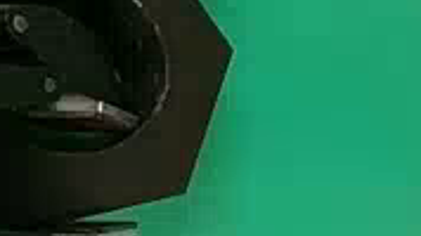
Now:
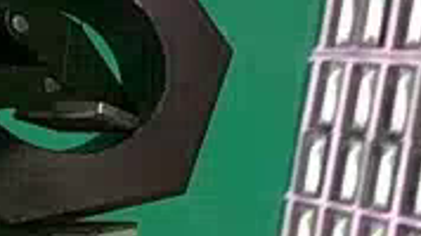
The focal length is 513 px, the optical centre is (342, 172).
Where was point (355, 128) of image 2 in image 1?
out of view
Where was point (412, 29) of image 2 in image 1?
out of view
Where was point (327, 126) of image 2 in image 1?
out of view
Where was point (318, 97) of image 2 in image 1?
out of view
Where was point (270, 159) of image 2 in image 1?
out of view
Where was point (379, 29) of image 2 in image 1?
out of view
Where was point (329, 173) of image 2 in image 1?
out of view
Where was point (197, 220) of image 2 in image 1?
out of view
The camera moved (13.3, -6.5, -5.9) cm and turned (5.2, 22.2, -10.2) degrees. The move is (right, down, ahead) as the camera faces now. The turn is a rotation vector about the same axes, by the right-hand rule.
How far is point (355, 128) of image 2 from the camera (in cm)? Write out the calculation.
In image 1: out of view, so can't triangulate
Depth by eye ≈ 54.3 cm
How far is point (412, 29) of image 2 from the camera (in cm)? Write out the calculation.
In image 1: out of view, so can't triangulate
Depth by eye ≈ 52.6 cm
